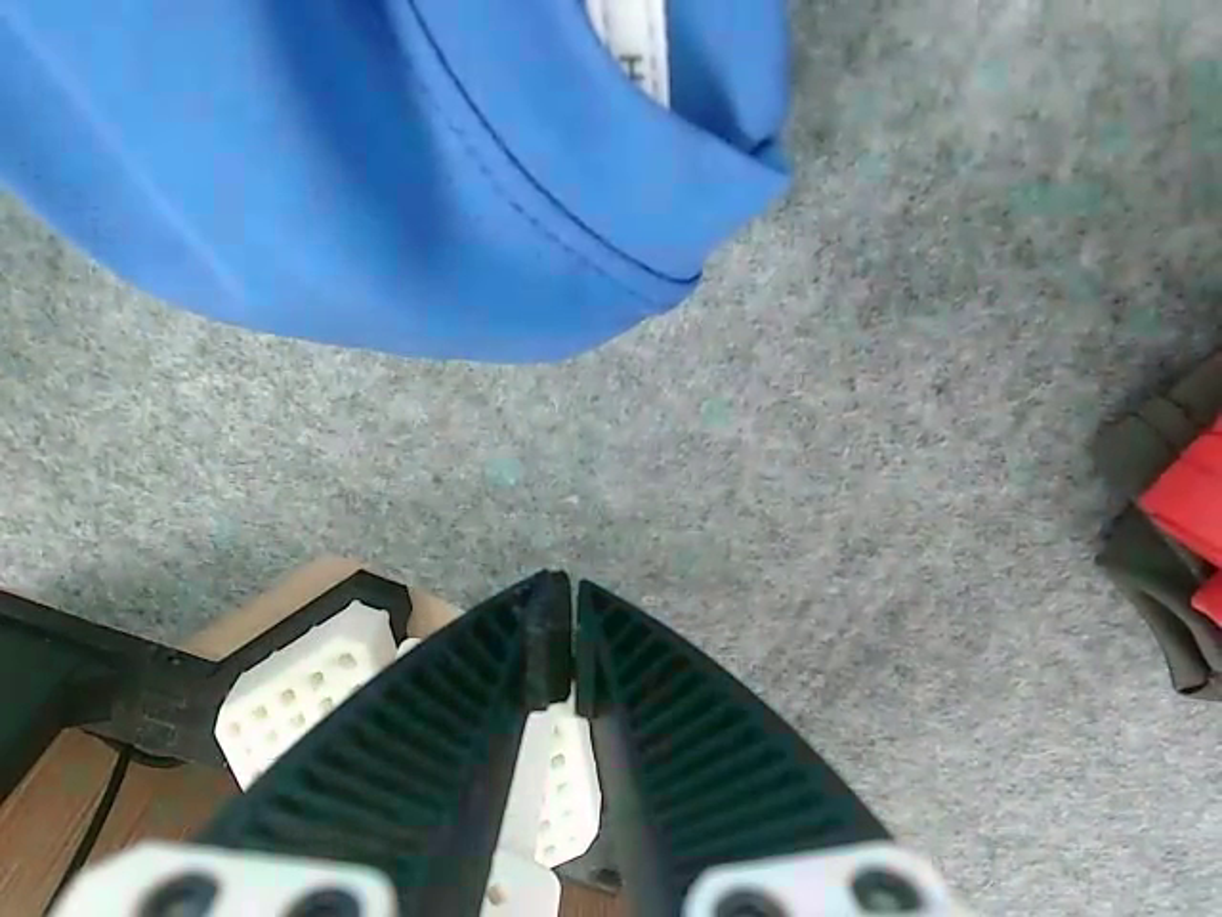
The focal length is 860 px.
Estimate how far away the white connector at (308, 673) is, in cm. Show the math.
Actual size ≈ 5.7 cm
Edge pixels: (222, 749), (382, 609)
Size in the image = √((382 - 222)² + (749 - 609)²) = 213 px
Distance from the camera = focal length × actual size / size in the image = 860 × 5.7 / 213 = 23.0 cm
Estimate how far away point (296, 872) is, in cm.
7.3
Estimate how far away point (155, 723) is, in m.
0.251
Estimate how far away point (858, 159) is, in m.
0.168
